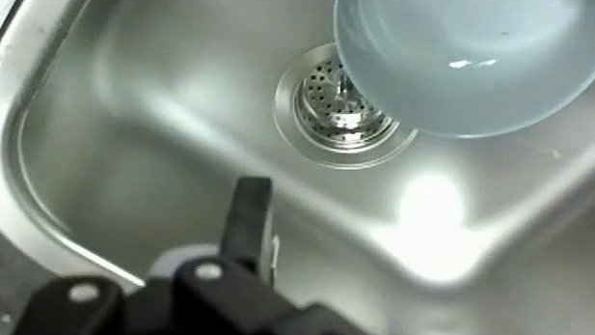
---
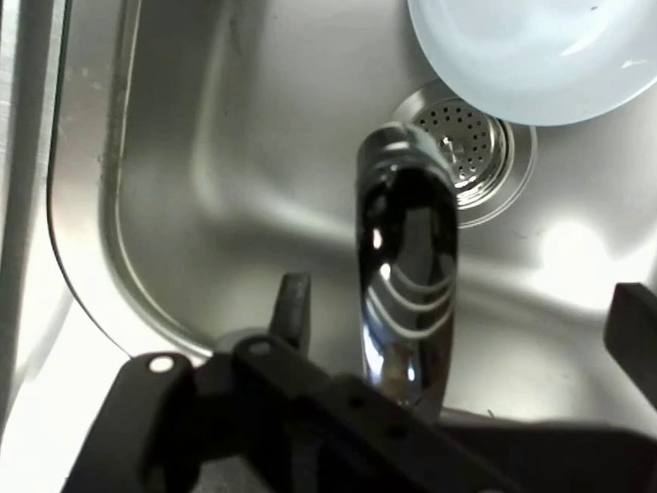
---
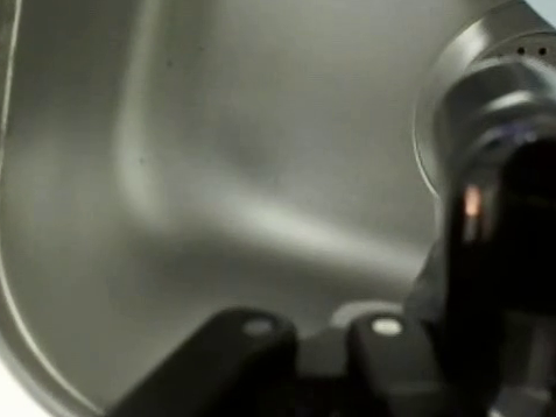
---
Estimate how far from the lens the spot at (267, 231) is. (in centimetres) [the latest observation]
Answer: The spot at (267, 231) sits about 41.7cm away.
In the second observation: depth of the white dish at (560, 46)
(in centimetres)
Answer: Approximately 38.1cm.
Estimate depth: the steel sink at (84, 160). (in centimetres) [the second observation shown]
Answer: 27.4cm, roughly.
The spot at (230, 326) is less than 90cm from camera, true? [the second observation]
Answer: Yes.
